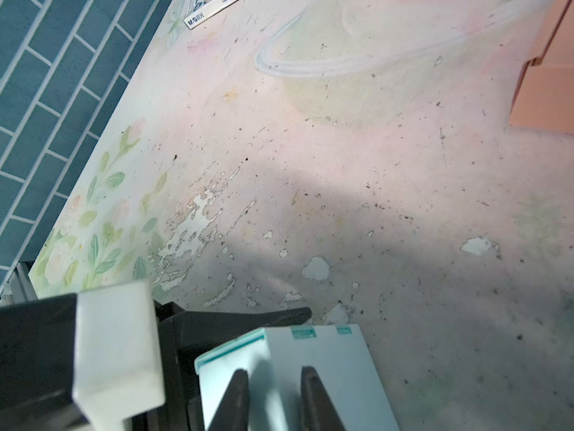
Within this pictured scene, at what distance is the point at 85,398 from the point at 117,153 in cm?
44.6

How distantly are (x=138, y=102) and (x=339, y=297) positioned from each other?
0.449 meters

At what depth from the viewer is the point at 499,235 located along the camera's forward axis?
16.4 centimetres

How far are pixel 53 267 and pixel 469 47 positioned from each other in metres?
0.584

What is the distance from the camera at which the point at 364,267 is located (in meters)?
0.192

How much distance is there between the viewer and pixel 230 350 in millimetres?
102

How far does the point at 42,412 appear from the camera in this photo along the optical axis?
60 mm

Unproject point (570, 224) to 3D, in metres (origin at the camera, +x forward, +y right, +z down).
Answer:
(0.153, 0.150, 0.005)

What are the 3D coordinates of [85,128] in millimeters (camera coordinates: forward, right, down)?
(505, -390, -156)

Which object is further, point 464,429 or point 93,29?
point 93,29

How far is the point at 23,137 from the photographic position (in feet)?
1.444

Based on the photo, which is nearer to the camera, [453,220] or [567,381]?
[567,381]

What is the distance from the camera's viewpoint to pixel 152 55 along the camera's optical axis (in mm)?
476

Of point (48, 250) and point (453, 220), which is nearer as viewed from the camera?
point (453, 220)

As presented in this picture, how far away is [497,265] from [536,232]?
26 millimetres

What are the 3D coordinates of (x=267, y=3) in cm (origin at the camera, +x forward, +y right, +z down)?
(35.6, -2.6, -25.2)

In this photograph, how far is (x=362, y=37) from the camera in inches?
10.34

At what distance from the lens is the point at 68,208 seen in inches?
17.84

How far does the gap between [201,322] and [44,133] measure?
531mm

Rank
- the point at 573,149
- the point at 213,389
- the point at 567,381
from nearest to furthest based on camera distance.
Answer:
the point at 213,389 → the point at 567,381 → the point at 573,149

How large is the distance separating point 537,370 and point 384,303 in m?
0.075

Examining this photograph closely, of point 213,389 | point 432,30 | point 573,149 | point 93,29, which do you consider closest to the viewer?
point 213,389

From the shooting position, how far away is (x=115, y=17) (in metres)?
0.496
